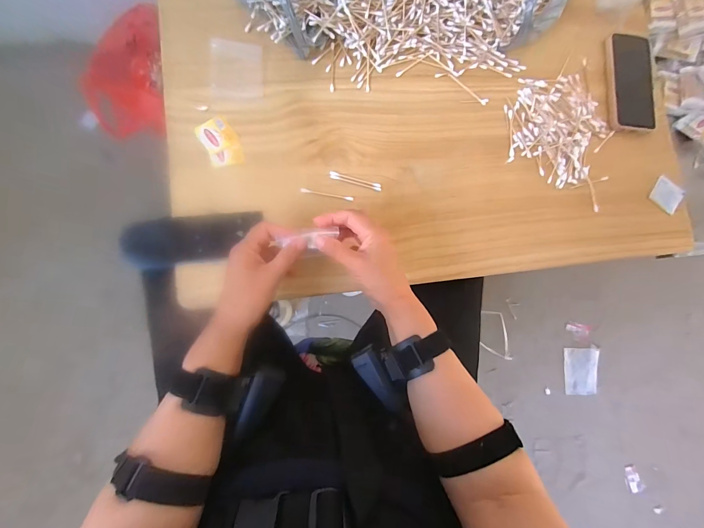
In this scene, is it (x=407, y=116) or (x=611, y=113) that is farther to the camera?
(x=611, y=113)

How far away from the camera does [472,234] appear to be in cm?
46.5

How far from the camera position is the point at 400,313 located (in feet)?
1.024

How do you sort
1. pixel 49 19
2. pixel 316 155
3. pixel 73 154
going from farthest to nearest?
pixel 73 154, pixel 49 19, pixel 316 155

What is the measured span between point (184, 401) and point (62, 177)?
1.116 m

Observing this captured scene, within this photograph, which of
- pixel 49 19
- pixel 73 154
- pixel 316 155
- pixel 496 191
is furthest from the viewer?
pixel 73 154

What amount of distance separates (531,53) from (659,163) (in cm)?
28.0

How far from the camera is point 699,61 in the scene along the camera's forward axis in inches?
22.97

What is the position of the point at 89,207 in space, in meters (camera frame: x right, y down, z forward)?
(-0.903, -0.194, 1.080)

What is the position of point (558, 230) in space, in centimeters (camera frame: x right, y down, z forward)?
(32.0, -5.2, 48.7)

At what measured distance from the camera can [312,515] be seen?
9.55 inches

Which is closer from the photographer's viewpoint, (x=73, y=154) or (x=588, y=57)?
(x=588, y=57)

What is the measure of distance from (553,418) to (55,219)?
173.5 centimetres

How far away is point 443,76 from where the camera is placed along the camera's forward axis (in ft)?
1.549

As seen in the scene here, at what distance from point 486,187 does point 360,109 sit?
0.716 ft

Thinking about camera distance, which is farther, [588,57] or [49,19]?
[49,19]

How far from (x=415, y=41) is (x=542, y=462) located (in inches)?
49.89

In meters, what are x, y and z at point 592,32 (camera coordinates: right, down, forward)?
(0.395, -0.381, 0.517)

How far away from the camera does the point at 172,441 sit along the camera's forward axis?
25.7cm

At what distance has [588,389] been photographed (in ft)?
3.427

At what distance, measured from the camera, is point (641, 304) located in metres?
1.181

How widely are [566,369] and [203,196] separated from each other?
1203mm

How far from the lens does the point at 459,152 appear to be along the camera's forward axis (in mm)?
467
